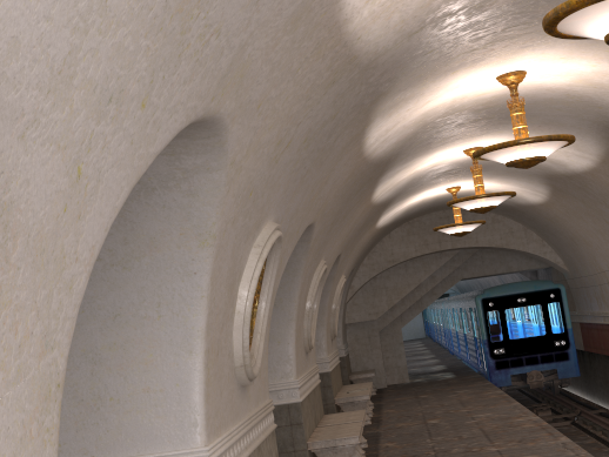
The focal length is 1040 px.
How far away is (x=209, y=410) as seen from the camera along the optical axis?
20.9 ft

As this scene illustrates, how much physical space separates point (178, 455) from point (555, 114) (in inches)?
312

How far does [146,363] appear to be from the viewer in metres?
6.19

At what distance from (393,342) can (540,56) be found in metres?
17.8

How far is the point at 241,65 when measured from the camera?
4672mm

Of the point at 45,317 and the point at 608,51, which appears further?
the point at 608,51

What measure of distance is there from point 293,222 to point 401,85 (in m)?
1.53

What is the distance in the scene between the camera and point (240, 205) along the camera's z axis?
20.7ft

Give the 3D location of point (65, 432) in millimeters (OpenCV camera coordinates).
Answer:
(-1418, 1209, 6227)

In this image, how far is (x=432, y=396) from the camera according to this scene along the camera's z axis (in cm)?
2176

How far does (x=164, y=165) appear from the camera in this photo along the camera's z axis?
212 inches

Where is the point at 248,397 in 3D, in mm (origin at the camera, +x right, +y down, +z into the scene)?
(-430, 1297, 8073)

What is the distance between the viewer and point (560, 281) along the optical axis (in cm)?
2688

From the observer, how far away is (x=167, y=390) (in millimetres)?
6191

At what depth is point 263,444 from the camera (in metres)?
8.57

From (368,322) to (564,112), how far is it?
47.3ft

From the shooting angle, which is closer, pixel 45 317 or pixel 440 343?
pixel 45 317

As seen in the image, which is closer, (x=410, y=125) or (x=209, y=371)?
(x=209, y=371)

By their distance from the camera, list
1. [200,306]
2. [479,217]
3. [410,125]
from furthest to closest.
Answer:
[479,217], [410,125], [200,306]

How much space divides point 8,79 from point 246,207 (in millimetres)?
4023

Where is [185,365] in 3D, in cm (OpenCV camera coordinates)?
(-70, 81, 617)

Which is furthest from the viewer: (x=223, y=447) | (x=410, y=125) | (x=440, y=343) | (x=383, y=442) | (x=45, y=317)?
(x=440, y=343)

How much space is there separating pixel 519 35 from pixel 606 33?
134 inches
